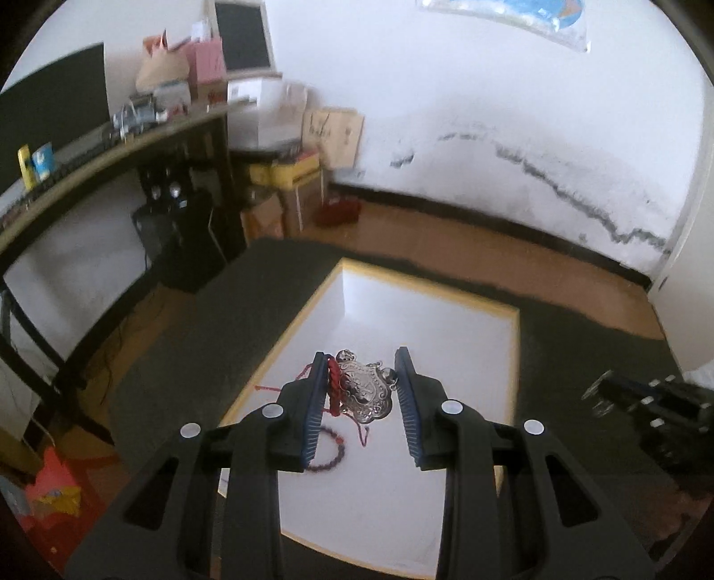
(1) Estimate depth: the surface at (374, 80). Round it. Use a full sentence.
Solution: From where the picture was taken, the surface at (374, 80) is about 1.17 m away.
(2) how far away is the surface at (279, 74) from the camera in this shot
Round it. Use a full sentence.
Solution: The camera is separated from the surface at (279, 74) by 1.27 m.
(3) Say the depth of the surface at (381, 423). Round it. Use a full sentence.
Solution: The distance between the lens and the surface at (381, 423) is 0.30 m.
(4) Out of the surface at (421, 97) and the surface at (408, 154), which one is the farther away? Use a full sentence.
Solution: As for the surface at (421, 97) and the surface at (408, 154), the farther away is the surface at (408, 154).
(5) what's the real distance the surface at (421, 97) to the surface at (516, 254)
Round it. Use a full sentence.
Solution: As the crow flies, the surface at (421, 97) to the surface at (516, 254) is 1.01 m.
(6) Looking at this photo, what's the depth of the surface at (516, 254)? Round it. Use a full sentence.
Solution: The camera sees the surface at (516, 254) at a depth of 1.35 m.
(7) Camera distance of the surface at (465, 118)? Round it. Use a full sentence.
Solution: The surface at (465, 118) appears at a camera distance of 1.15 m.
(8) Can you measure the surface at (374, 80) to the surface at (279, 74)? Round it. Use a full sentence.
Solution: A string stretched from the surface at (374, 80) to the surface at (279, 74) would measure 0.63 m.
